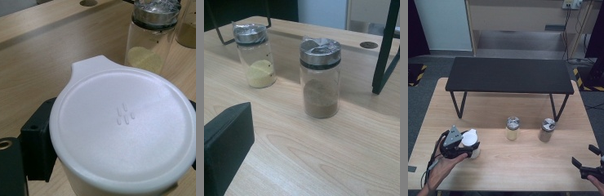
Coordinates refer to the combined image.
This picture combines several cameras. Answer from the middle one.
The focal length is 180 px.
1. Tell me how wide the yellow-spice jar near (255, 55) is. (Unit: cm) Tell me briefly.
6 cm, roughly.
2. Tell me how wide the brown-spice jar near (320, 77) is. (Unit: cm) Tell me briefly.
6 cm, roughly.
3. Whats the length of the brown-spice jar near (320, 77)
(Unit: cm) Tell me briefly.
around 14 cm
4. So which is further, the yellow-spice jar near (255, 55) or the brown-spice jar near (320, 77)? Tell me briefly.
The yellow-spice jar is the more distant one.
5. What's the end-to-end length of the yellow-spice jar near (255, 55) in cm? Tell me briefly.
Around 14 cm long.
